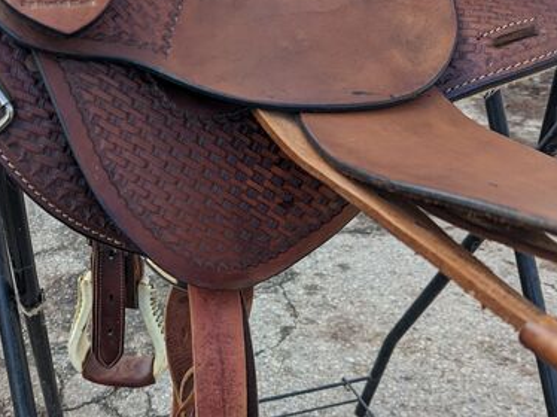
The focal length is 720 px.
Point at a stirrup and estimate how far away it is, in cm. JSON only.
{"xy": [85, 320], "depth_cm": 90.0}
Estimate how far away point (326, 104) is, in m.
0.622
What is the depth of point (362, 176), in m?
0.540
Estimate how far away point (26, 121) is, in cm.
60.7
